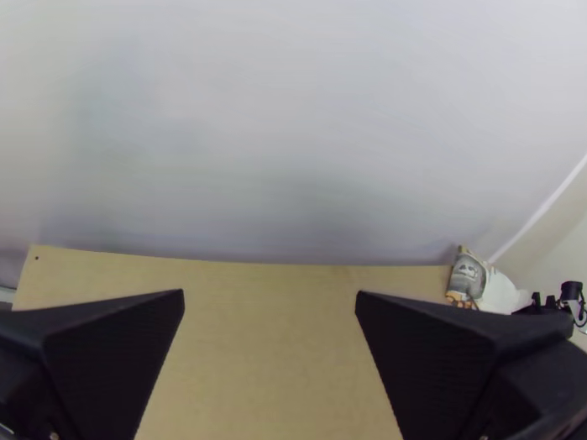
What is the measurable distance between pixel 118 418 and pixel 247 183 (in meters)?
0.43

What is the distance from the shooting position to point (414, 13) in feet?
0.92

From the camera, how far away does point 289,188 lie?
49.6 cm

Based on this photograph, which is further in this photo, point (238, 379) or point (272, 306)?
point (272, 306)

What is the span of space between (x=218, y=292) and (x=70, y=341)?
0.43 m

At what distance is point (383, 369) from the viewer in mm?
83

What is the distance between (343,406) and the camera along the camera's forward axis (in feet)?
1.26

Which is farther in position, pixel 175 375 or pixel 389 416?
pixel 389 416

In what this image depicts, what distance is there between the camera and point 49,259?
36.1 centimetres

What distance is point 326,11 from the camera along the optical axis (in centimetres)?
27.0

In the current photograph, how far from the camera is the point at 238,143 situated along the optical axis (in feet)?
1.32

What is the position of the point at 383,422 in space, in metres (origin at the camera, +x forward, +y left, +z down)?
(0.377, -0.157, 0.332)

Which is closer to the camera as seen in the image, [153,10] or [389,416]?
[153,10]

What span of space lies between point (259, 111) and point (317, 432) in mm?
467

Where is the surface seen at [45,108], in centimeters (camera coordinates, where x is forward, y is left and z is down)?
(25.4, 31.9, -15.0)

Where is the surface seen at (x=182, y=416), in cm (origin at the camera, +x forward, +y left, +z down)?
(30.4, 14.3, 26.5)

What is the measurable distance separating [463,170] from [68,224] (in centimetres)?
80.9

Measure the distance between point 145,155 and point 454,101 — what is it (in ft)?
1.63

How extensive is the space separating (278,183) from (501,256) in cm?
111.9

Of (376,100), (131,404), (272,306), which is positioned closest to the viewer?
(131,404)

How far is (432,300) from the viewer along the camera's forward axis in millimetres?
603

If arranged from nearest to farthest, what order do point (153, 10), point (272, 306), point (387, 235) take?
point (153, 10) → point (272, 306) → point (387, 235)

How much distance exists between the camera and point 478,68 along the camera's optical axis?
0.35 meters
